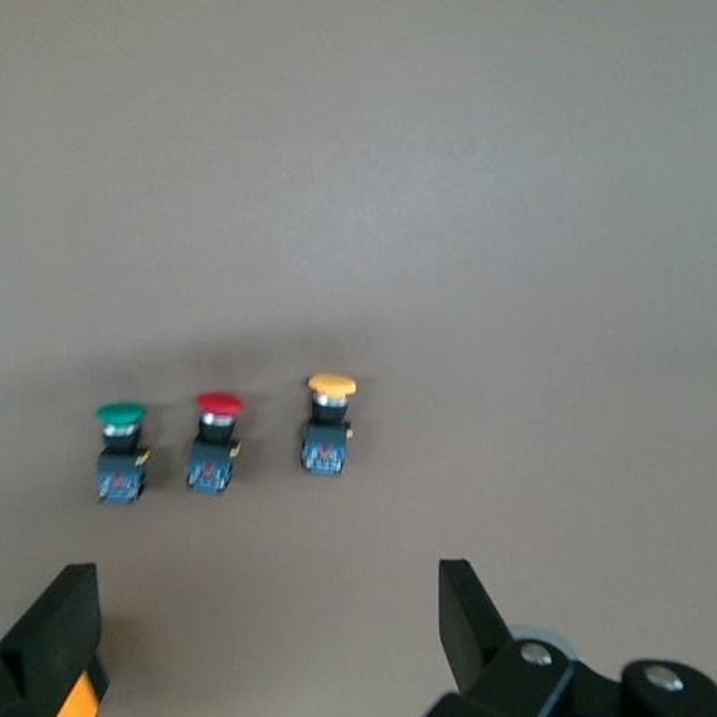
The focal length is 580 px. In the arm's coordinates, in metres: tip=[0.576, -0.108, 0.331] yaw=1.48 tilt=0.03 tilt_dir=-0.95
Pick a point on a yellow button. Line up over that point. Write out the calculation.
Yellow button: at (330, 384)
Where the gripper would land: (297, 379)
Offset right in the picture ≈ 0.027 m
Offset up in the picture ≈ -0.002 m
Picture right, in the arm's axes = (cos(yaw), sin(yaw)) = (cos(1.48), sin(1.48)) = (0.091, 0.996)
Picture up, in the arm's axes = (-sin(yaw), cos(yaw)) = (-0.996, 0.091)
Move = offset right · picture right + offset up · picture up = 0.027 · (0.091, 0.996) + (-0.002) · (-0.996, 0.091) = (0.004, 0.027) m
Goal = tip + move = (0.576, -0.108) + (0.004, 0.027) = (0.580, -0.081) m
Distance to move = √(0.004² + 0.027²) = 0.027 m
Lined up to begin with (within 0.02 m)? 0.027 ≥ 0.02, so no
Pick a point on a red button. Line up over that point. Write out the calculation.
Red button: at (221, 404)
Where the gripper would land: (297, 379)
Offset right in the picture ≈ -0.062 m
Offset up in the picture ≈ -0.017 m
Picture right, in the arm's axes = (cos(yaw), sin(yaw)) = (cos(1.48), sin(1.48)) = (0.091, 0.996)
Picture up, in the arm's axes = (-sin(yaw), cos(yaw)) = (-0.996, 0.091)
Move = offset right · picture right + offset up · picture up = -0.062 · (0.091, 0.996) + (-0.017) · (-0.996, 0.091) = (0.011, -0.063) m
Goal = tip + move = (0.576, -0.108) + (0.011, -0.063) = (0.587, -0.171) m
Distance to move = √(0.011² + (-0.063)²) = 0.064 m
Lined up to begin with (within 0.02 m)? 0.064 ≥ 0.02, so no
